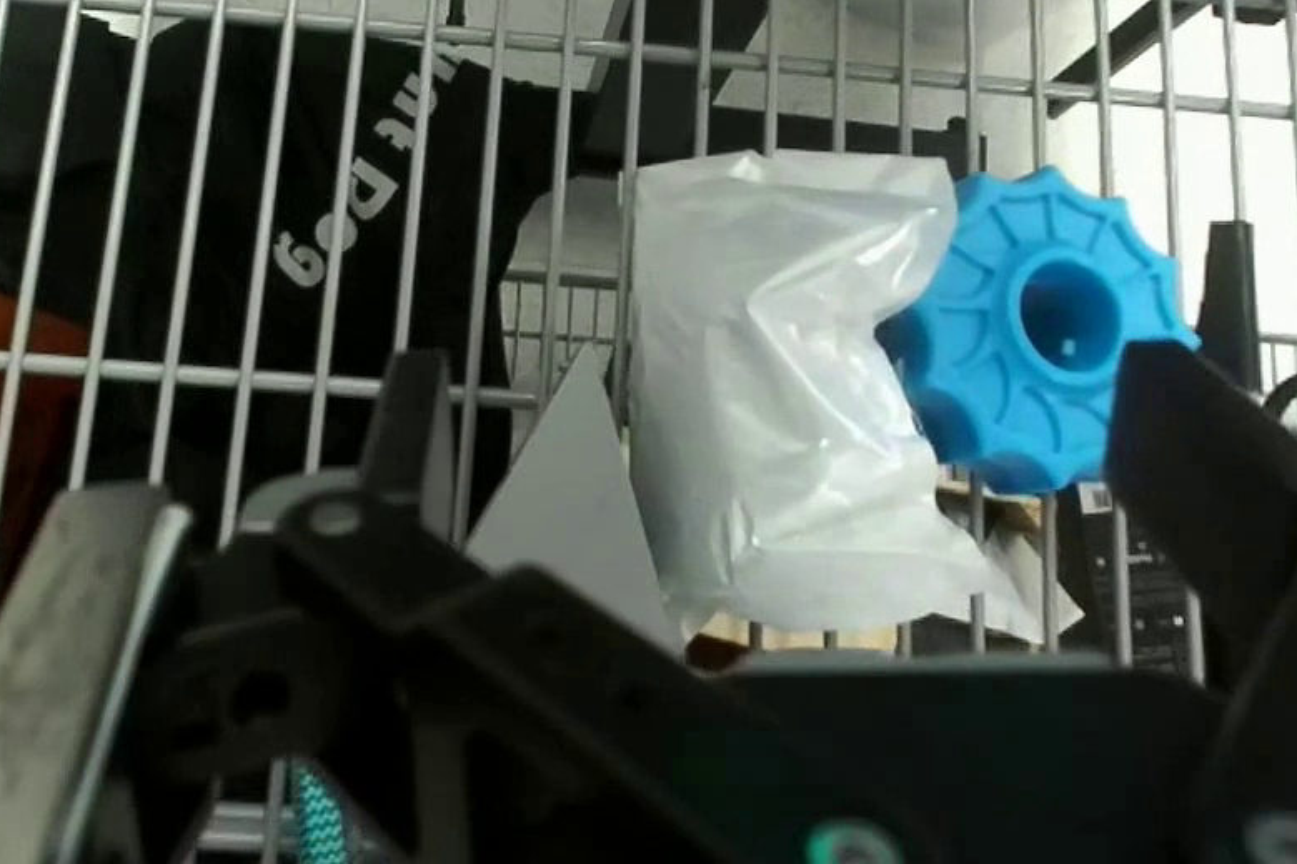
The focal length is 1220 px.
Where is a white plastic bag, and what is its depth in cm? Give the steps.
Pixel: (791, 242)
Endpoints: (777, 155), (820, 628)
Apparent size = √((820 - 777)² + (628 - 155)²) = 475 px
Physical size ≈ 11.6 cm
Depth = focal length × physical size / apparent size = 1220 × 11.6 / 475 = 29.8 cm
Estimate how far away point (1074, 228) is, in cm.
31.9
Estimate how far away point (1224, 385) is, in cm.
14.1
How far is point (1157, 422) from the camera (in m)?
0.148
